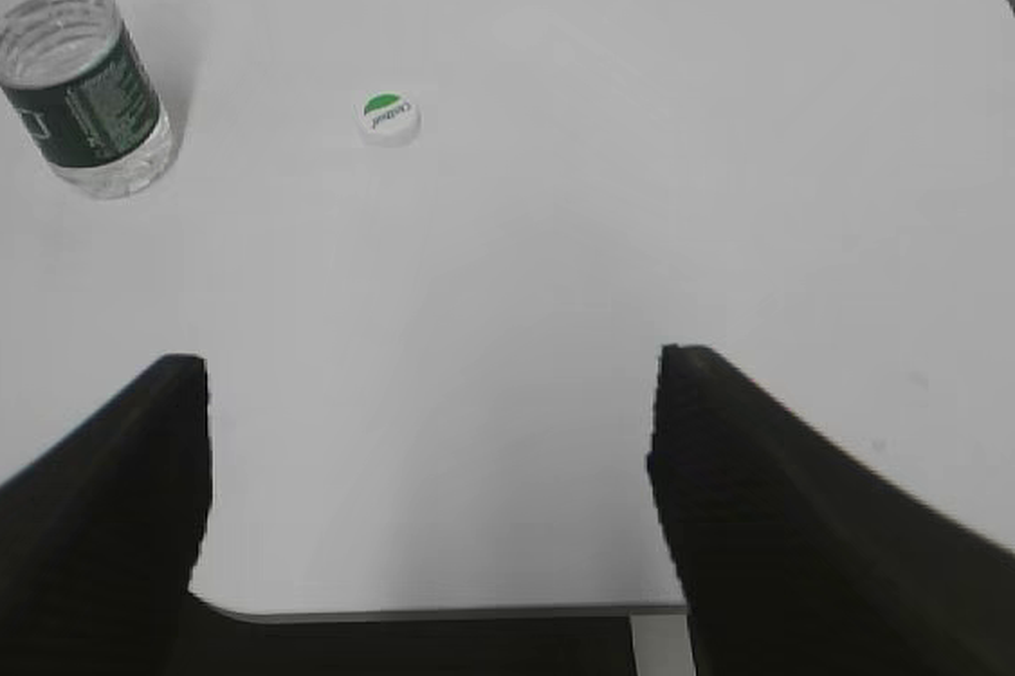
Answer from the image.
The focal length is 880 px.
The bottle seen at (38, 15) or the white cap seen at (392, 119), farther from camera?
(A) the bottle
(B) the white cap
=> B
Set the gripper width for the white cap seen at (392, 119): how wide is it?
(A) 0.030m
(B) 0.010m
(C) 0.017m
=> A
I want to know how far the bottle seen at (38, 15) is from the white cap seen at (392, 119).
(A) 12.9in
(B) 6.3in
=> B
